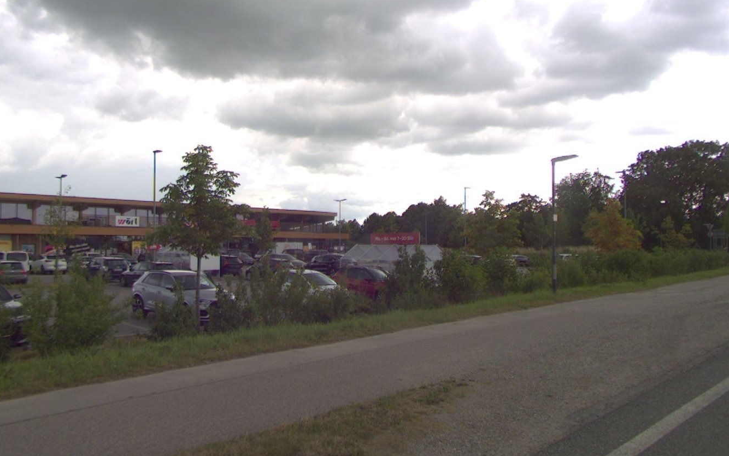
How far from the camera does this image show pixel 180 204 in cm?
1258

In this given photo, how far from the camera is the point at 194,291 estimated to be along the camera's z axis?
16.2 metres

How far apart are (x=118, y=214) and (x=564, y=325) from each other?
62.4 meters

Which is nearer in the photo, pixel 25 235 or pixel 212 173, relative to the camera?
pixel 212 173

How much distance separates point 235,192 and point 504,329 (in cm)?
713

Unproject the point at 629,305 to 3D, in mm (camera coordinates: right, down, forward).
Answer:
(6271, 1804, 13939)

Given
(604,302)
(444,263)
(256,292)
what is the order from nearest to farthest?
1. (256,292)
2. (604,302)
3. (444,263)

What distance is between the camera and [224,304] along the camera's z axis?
40.1 ft

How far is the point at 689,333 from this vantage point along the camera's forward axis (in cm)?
938

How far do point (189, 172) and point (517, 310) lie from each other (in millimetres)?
8432

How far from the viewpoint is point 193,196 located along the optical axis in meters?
12.8

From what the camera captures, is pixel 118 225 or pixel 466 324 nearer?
pixel 466 324

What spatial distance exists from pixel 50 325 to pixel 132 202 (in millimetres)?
65877

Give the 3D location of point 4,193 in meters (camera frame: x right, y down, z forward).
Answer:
(-42.12, -3.85, 58.82)

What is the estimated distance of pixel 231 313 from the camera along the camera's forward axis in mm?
12197

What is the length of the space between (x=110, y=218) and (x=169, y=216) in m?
65.5

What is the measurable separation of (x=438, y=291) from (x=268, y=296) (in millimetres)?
8110

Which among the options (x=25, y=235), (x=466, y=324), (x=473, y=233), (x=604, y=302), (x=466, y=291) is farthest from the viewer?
(x=25, y=235)

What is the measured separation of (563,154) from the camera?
55.5 ft

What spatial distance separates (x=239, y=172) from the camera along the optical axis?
13356mm

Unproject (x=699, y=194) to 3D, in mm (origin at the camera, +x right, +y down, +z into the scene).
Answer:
(47156, -4508, 83982)

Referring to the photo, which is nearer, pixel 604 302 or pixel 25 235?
pixel 604 302

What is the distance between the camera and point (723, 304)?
14.0m
